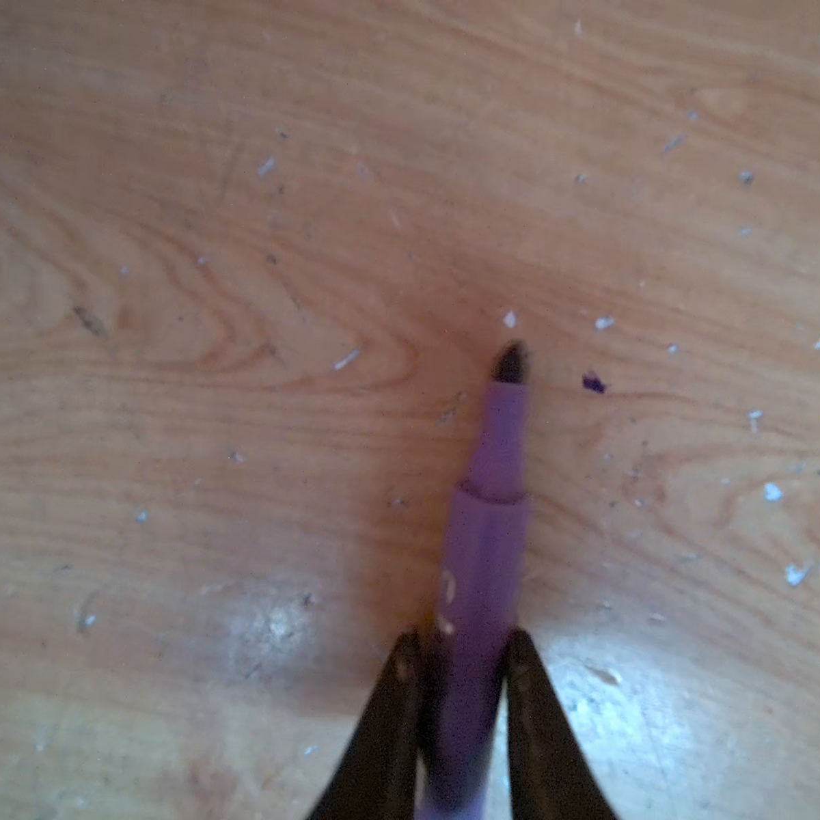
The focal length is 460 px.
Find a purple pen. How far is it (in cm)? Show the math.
Pixel: (489, 502)
Edge pixels: (441, 577), (517, 587)
Apparent span = √((517 - 441)² + (587 - 577)²) = 77 px
Real span ≈ 1.5 cm
Distance from the camera = focal length · real span / apparent span = 460 · 1.5 / 77 = 9.0 cm
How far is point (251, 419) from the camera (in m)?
0.09
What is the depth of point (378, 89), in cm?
8.6
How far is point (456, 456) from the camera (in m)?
0.09
